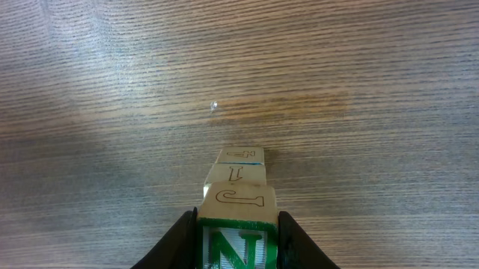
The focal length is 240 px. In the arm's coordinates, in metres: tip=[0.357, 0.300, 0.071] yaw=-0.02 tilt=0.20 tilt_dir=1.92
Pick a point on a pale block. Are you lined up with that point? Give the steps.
Pale block: pixel (245, 155)
Where the gripper would land: (236, 222)
Offset right in the image ≈ 0.000 m
Offset up in the image ≈ 0.006 m
Image right, in the arm's axes = (cos(yaw), sin(yaw)) = (cos(-0.02), sin(-0.02)) = (1.000, -0.020)
Image up, in the arm's axes = (-sin(yaw), cos(yaw)) = (0.020, 1.000)
Move = offset right * image right + offset up * image up = 0.000 * (1.000, -0.020) + 0.006 * (0.020, 1.000) = (0.000, 0.006) m
New position = tip + move = (0.357, 0.300) + (0.000, 0.006) = (0.357, 0.306) m
Distance to move = sqrt(0.000^2 + 0.006^2) = 0.006 m
Lined up (within 0.02 m)? 0.006 < 0.02, so yes
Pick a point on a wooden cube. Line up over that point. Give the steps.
Wooden cube: pixel (238, 211)
Where the gripper would land: (236, 222)
Offset right in the image ≈ 0.001 m
Offset up in the image ≈ 0.007 m
Image right, in the arm's axes = (cos(yaw), sin(yaw)) = (cos(-0.02), sin(-0.02)) = (1.000, -0.020)
Image up, in the arm's axes = (-sin(yaw), cos(yaw)) = (0.020, 1.000)
Move = offset right * image right + offset up * image up = 0.001 * (1.000, -0.020) + 0.007 * (0.020, 1.000) = (0.001, 0.007) m
New position = tip + move = (0.357, 0.300) + (0.001, 0.007) = (0.358, 0.307) m
Distance to move = sqrt(0.001^2 + 0.007^2) = 0.007 m
Lined up before moving (within 0.02 m)? 0.007 < 0.02, so yes
